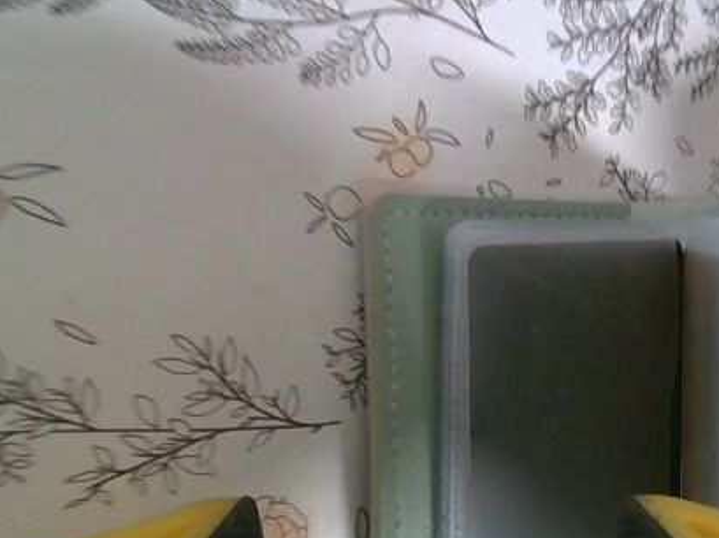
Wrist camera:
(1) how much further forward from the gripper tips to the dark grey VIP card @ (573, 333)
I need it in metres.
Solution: 0.04 metres
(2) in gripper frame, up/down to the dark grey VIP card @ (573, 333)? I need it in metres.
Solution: 0.01 metres up
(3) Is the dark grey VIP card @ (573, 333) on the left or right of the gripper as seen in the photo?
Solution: right
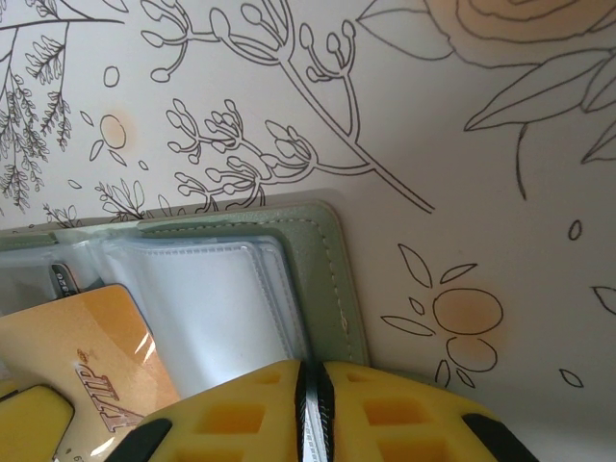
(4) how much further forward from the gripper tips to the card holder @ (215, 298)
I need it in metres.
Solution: 0.01 metres
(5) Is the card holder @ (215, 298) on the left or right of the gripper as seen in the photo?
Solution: left
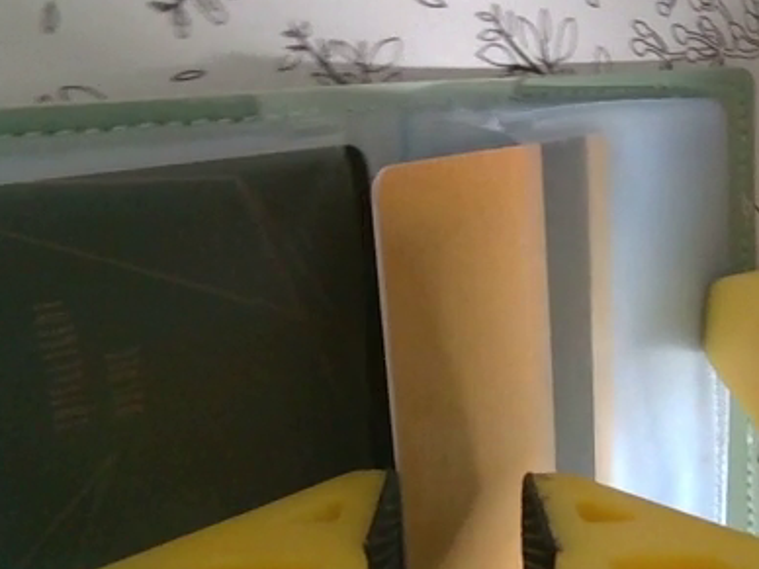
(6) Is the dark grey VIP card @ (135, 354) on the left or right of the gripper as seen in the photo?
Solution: left
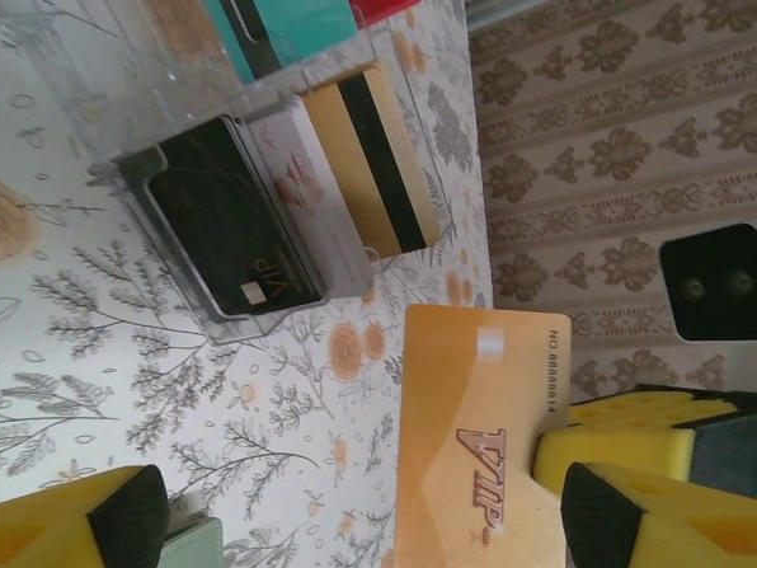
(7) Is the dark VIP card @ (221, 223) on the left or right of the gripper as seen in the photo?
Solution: left
